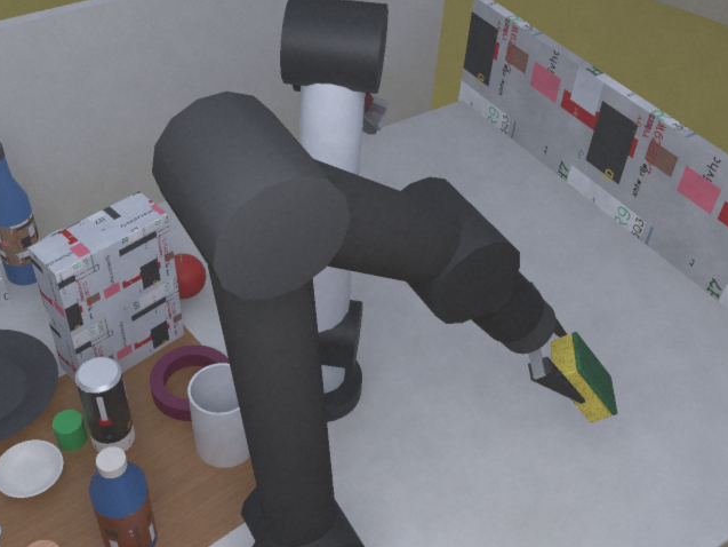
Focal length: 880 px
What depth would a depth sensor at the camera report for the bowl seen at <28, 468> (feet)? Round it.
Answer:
roughly 3 ft
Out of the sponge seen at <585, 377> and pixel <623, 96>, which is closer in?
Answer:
the sponge seen at <585, 377>
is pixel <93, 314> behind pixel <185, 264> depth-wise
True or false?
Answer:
false
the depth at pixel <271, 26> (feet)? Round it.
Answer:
roughly 5 ft
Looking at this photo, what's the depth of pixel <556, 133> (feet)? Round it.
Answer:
roughly 5 ft
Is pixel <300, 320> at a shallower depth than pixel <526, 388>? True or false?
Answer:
true
